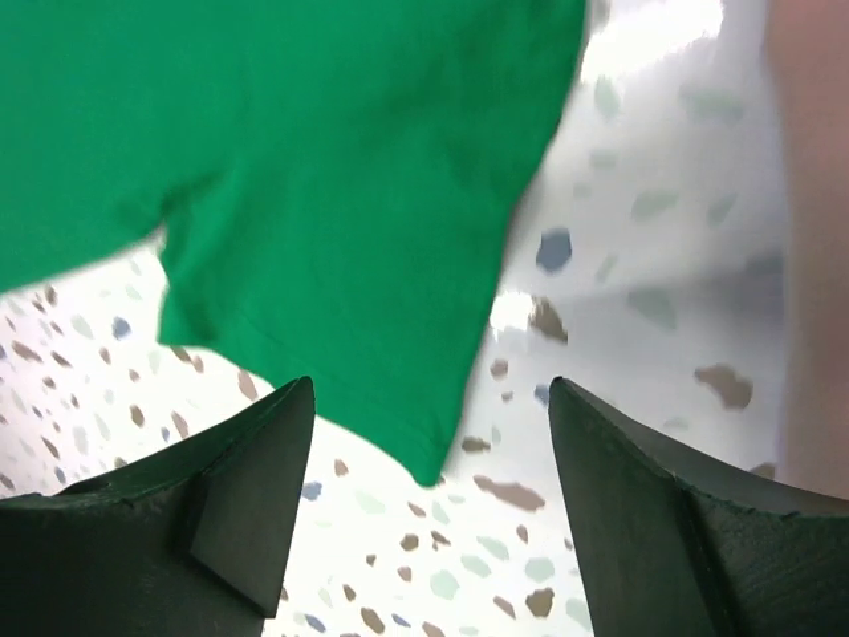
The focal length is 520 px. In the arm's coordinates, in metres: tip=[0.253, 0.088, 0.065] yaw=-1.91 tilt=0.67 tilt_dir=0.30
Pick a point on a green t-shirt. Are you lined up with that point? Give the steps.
Green t-shirt: at (334, 155)
Where the gripper would land if lowered straight down: (498, 326)
Gap right in the image ≈ -0.066 m
Gap up in the image ≈ 0.061 m
Image right, in the arm's axes = (cos(yaw), sin(yaw)) = (cos(-1.91), sin(-1.91)) = (-0.333, -0.943)
Image up, in the arm's axes = (-sin(yaw), cos(yaw)) = (0.943, -0.333)
Move = gap right × image right + gap up × image up = -0.066 × (-0.333, -0.943) + 0.061 × (0.943, -0.333) = (0.080, 0.042) m
Target = tip + move = (0.253, 0.088) + (0.080, 0.042) = (0.333, 0.130) m
Distance to move = √(0.080² + 0.042²) = 0.090 m
Lined up (within 0.02 m)? 0.090 ≥ 0.02, so no
